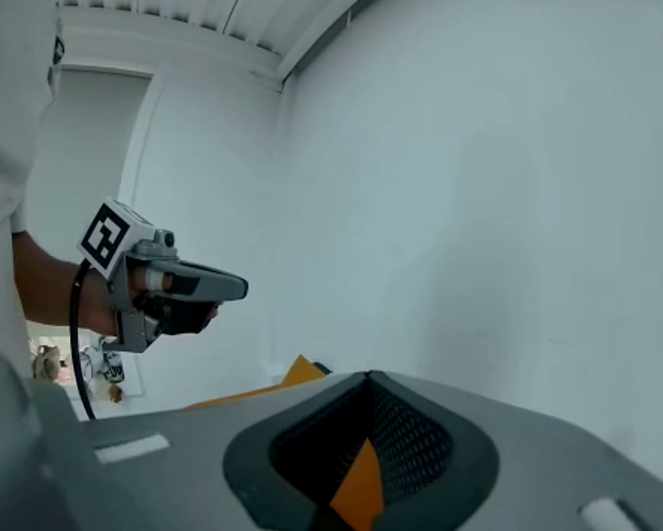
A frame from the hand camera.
Input: the depth at point column 496, row 280? (in cm) No need to be exact. Number only.
Output: 47
Input: Estimate the true distance between point column 496, row 280 and point column 273, row 362. (in cm) No need to be exact. Number only.
Output: 150
Input: Which is closer to where the photo was taken from, point column 219, row 213 or point column 554, row 174?
Output: point column 554, row 174
